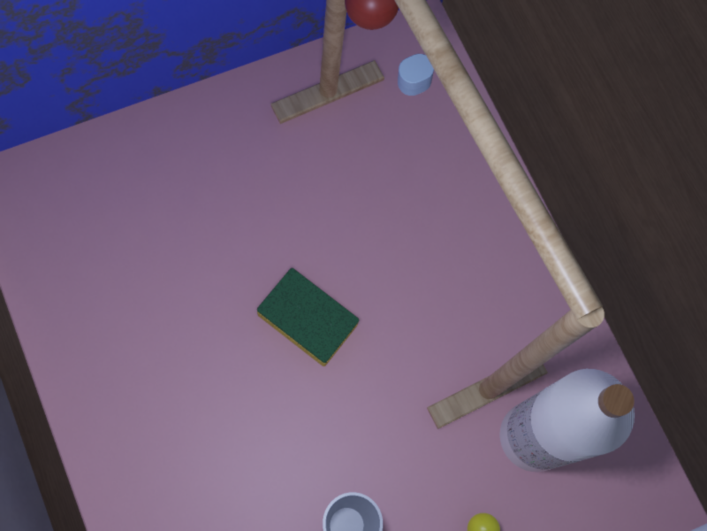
Determine whether the charger at pixel 414,74 is located at a distance greater than 2000 millimetres from the camera.
No
Determine whether the surface at 315,334 is located at a distance greater than 2000 millimetres from the camera.
No
Determine whether the sponge at pixel 307,317 is located at a distance greater than 590 millimetres from the camera.
Yes
Determine whether the surface at 539,380 is located at a distance greater than 600 millimetres from the camera.
Yes
Determine whether the bottle at pixel 568,421 is located at a distance greater than 2200 millimetres from the camera.
No
Determine whether the surface at 512,419 is located at a distance greater than 690 millimetres from the camera.
Yes
